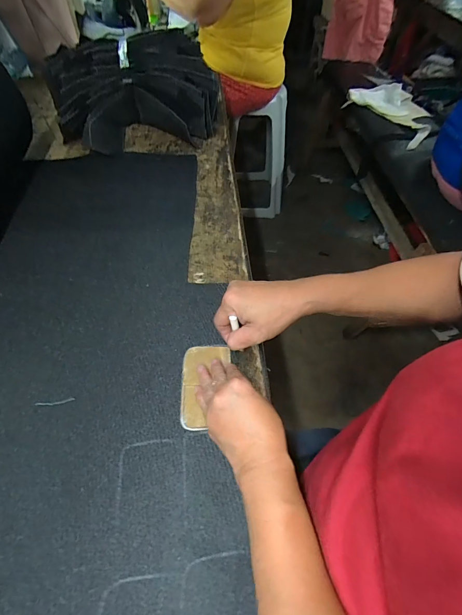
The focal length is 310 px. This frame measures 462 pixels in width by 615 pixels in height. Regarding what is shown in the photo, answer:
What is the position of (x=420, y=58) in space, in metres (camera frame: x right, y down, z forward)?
(1.262, -1.656, 2.088)

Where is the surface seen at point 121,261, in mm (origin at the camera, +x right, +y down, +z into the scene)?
(-171, -73, 491)

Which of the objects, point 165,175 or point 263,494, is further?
point 165,175

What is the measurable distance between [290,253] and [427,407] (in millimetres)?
1436

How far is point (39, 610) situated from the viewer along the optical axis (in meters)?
0.259

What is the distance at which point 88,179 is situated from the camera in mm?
605

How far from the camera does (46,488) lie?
1.021ft

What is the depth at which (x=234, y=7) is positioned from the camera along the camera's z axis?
1.003 meters

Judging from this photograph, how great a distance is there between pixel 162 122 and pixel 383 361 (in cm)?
102.6

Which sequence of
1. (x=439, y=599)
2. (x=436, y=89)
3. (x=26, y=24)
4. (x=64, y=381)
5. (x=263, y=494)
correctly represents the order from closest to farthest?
(x=439, y=599), (x=263, y=494), (x=64, y=381), (x=26, y=24), (x=436, y=89)

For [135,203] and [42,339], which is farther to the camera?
[135,203]

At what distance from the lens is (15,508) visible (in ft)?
0.990

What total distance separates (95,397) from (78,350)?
2.81 inches

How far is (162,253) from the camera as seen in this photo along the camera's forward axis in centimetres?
50.2

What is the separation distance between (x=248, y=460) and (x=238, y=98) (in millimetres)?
1363

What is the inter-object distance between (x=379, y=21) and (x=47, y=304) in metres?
1.903

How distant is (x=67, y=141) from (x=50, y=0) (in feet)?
1.562

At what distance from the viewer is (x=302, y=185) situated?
6.118 ft

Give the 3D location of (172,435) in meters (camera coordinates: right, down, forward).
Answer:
(-0.063, 0.138, 0.339)

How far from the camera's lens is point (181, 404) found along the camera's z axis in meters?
0.359

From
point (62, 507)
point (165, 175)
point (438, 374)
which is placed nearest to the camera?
point (438, 374)

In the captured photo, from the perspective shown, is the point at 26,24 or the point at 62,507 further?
the point at 26,24

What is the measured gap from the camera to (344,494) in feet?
0.827
